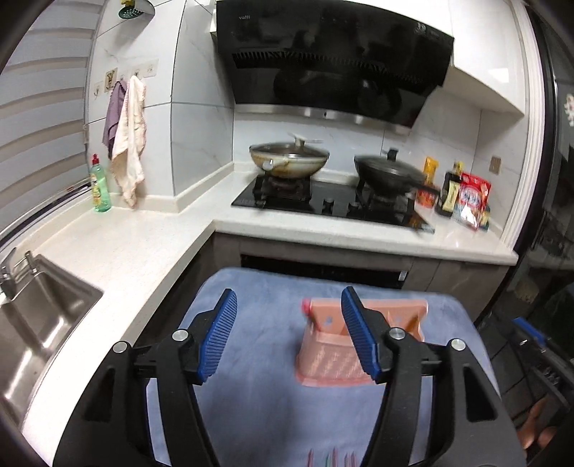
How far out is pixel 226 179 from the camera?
101.3 cm

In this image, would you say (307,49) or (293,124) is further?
(293,124)

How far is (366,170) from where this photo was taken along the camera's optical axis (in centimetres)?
78.7

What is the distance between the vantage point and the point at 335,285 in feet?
1.715

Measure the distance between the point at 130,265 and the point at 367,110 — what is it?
3.564ft

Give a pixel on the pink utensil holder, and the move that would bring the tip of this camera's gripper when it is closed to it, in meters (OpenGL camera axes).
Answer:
(330, 354), offset (0.055, -0.120, -0.117)

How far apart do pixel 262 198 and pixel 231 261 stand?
0.256 m

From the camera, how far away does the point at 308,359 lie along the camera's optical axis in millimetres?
267

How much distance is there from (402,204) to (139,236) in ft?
3.293

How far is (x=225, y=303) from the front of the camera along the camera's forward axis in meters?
0.099

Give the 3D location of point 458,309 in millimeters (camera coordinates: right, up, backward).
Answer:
(471, -212, -447)

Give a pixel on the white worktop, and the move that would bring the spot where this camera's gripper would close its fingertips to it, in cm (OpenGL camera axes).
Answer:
(118, 248), offset (-44.9, -0.6, -33.1)

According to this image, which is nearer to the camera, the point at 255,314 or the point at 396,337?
the point at 396,337

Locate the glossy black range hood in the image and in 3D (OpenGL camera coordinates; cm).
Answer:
[334, 68], at (19.2, 67.7, -71.3)

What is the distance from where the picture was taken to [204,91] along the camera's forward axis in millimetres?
666

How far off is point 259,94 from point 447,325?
1126 millimetres

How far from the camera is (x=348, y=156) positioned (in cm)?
108.2

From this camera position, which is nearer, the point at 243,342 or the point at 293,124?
the point at 243,342

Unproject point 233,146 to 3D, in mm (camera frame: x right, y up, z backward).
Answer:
(-295, 469, -1114)

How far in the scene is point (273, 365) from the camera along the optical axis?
1.072ft
